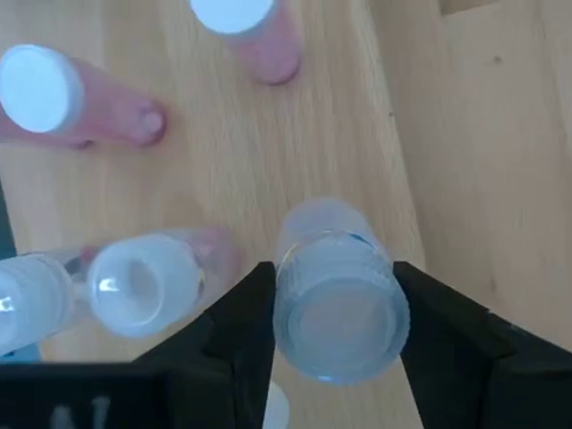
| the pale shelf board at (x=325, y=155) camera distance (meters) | 0.17 |
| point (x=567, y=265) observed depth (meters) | 0.19 |
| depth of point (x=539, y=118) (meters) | 0.19 |
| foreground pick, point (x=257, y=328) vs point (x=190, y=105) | point (x=257, y=328) |
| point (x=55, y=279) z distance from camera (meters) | 0.15 |
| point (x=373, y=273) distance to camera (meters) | 0.09 |
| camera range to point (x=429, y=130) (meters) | 0.20 |
